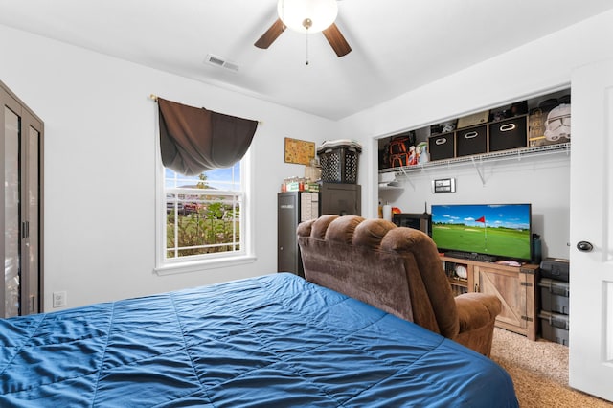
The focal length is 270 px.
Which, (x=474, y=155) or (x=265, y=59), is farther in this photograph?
(x=474, y=155)

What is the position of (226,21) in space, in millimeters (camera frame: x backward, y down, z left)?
(-2037, -1369, 600)

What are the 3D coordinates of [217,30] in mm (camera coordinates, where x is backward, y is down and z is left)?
(-2139, -1369, 698)

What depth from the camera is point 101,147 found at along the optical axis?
97.5 inches

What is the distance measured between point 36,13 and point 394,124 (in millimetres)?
3402

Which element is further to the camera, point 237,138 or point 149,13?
point 237,138

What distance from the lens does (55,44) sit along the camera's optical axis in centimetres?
229

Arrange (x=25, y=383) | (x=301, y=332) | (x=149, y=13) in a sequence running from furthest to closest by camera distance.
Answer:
(x=149, y=13), (x=301, y=332), (x=25, y=383)

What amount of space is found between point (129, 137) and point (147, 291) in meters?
1.52

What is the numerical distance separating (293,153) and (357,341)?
9.68 ft

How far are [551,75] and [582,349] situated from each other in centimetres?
201

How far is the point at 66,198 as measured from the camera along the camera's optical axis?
233 centimetres

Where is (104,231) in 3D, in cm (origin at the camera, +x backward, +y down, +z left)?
(-249, 25, 185)

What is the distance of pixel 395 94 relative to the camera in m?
3.29

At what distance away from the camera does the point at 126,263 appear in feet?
8.49

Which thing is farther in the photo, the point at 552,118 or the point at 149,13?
the point at 552,118

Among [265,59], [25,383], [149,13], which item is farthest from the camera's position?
[265,59]

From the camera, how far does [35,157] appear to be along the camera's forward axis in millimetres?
2088

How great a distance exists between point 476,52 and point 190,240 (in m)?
3.41

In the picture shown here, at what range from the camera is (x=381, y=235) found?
1376 mm

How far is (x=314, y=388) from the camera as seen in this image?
0.80 metres

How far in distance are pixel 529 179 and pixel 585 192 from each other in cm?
143

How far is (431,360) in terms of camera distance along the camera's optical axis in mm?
934
